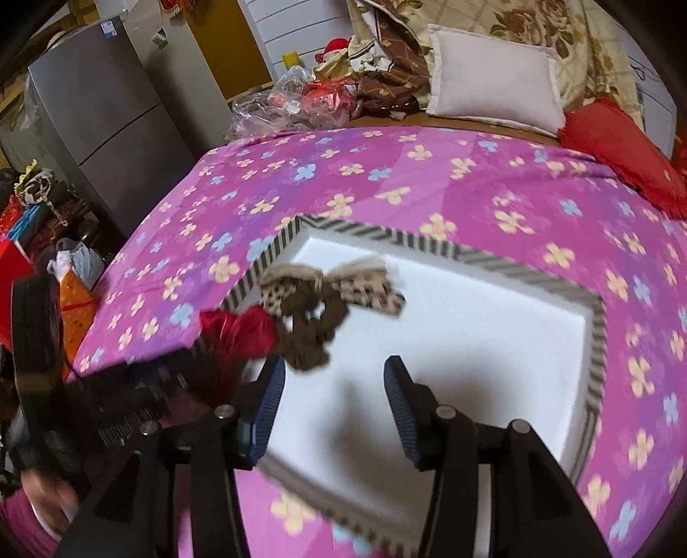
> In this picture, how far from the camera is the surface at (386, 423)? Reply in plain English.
It's roughly 6.8 inches from the lens.
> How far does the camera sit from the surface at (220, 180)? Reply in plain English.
Somewhere near 21.2 inches.
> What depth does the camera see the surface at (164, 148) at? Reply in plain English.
About 38.7 inches.
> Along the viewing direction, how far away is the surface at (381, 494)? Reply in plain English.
Roughly 5.6 inches from the viewpoint.
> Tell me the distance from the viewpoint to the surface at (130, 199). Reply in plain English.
The surface at (130, 199) sits about 36.1 inches away.
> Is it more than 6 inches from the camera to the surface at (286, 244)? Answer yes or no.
Yes.
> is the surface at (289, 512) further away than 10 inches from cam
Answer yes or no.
No.
